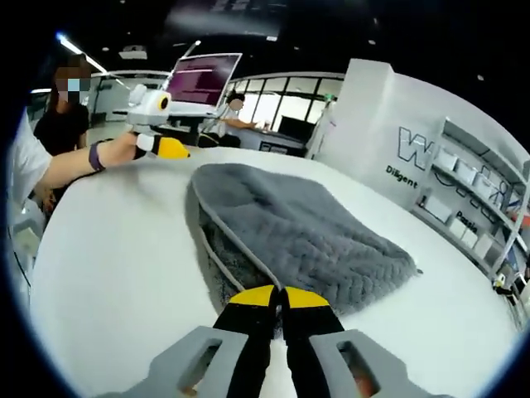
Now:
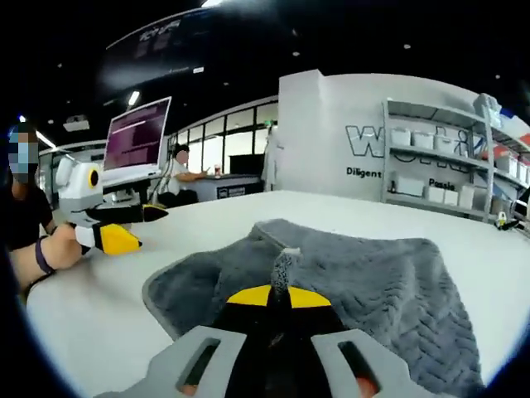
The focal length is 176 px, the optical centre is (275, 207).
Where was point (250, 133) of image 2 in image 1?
[308, 101]
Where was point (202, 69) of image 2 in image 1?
[275, 38]
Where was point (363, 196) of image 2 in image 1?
[394, 199]
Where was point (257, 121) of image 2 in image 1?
[318, 92]
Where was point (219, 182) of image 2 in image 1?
[265, 136]
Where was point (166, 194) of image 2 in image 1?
[211, 134]
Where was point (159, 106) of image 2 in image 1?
[228, 59]
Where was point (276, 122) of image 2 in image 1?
[336, 98]
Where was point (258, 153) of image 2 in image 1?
[310, 122]
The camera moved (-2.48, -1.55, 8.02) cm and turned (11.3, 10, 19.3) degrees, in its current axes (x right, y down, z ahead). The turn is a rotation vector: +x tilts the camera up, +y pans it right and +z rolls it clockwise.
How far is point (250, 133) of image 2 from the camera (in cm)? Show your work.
In image 1: (308, 101)
Lens distortion: too large to triangulate
Depth by eye ~ 384.1 cm
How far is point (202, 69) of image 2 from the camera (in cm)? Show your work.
In image 1: (275, 38)
Lens distortion: too large to triangulate
Depth by eye ~ 35.2 cm
